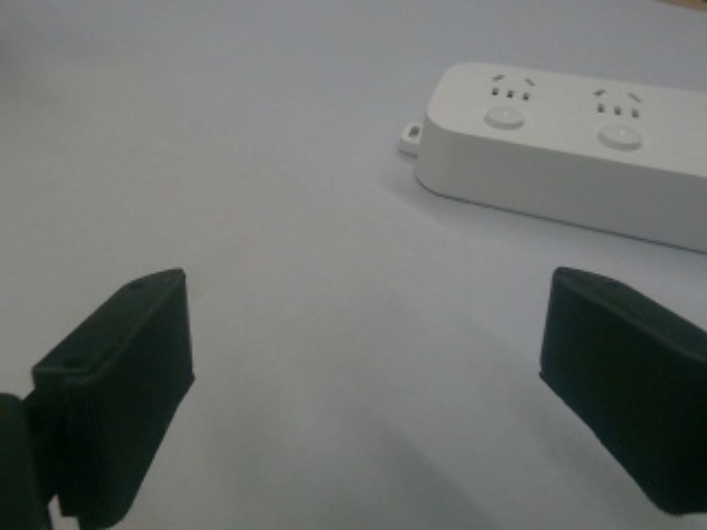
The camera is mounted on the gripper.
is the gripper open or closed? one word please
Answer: open
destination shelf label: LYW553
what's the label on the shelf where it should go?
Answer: LYW553
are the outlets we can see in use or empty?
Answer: the outlets in view are empty.
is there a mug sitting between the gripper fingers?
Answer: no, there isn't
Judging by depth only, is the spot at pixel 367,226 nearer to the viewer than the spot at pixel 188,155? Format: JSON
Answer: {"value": true}
